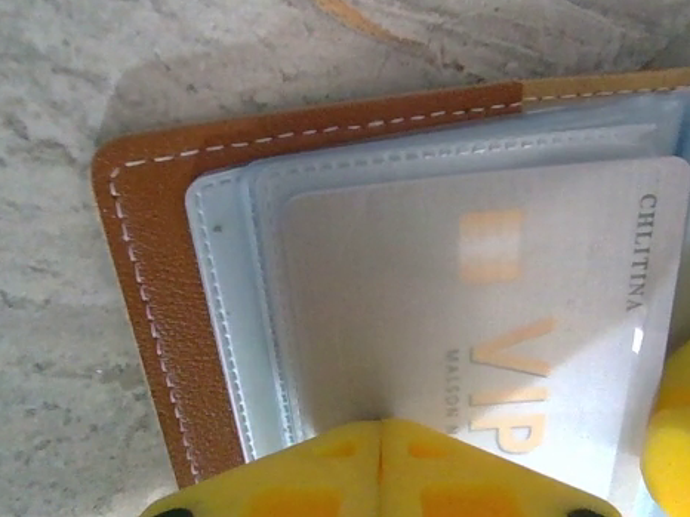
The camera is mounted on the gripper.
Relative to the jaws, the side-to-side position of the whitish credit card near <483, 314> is 1.5 centimetres right.
